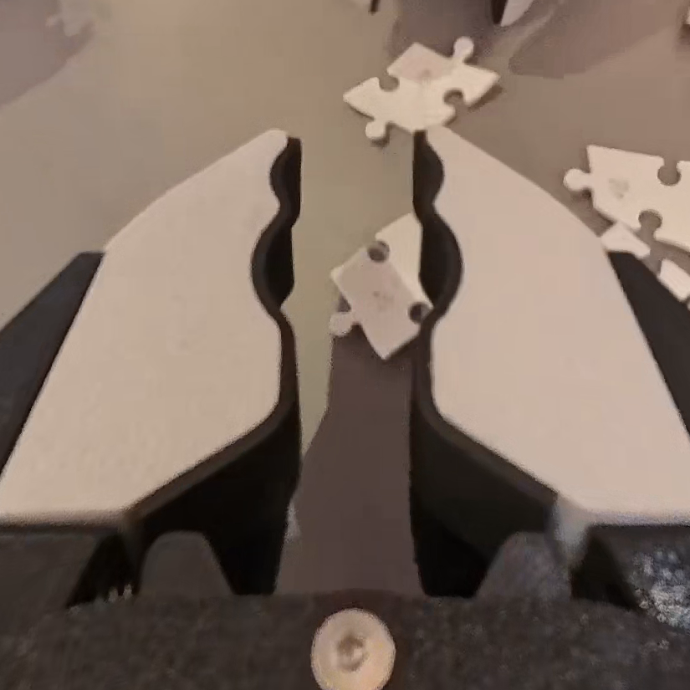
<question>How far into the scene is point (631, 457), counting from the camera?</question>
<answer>7 cm</answer>
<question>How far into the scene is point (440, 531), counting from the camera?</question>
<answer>16 cm</answer>
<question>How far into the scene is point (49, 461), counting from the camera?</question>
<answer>7 cm</answer>
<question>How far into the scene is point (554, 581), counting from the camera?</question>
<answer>6 cm</answer>
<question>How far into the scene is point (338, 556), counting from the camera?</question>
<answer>16 cm</answer>
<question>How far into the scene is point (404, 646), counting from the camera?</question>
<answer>6 cm</answer>
